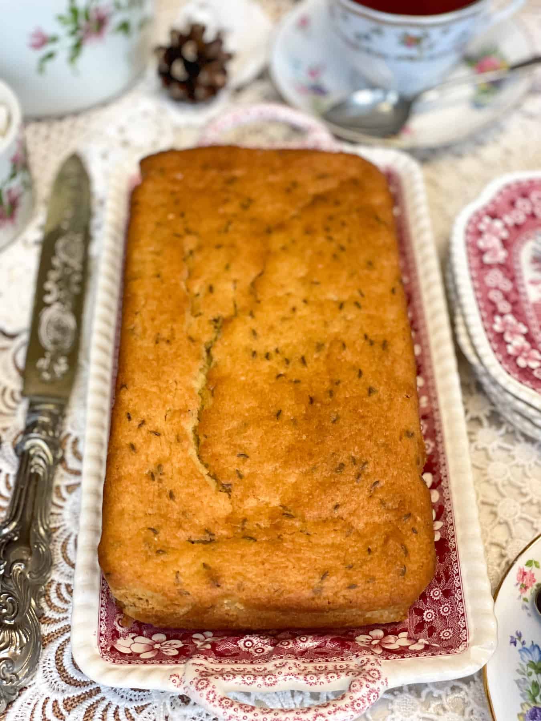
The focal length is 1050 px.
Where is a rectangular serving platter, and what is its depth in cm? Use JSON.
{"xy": [301, 654], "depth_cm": 41.7}
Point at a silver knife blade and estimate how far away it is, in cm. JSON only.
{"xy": [59, 287], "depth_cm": 53.7}
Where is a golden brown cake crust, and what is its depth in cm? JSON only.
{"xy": [265, 399], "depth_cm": 44.8}
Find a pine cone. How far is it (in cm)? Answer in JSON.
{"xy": [192, 65], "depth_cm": 62.1}
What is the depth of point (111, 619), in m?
0.430
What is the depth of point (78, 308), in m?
0.533
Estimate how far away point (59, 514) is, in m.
0.475
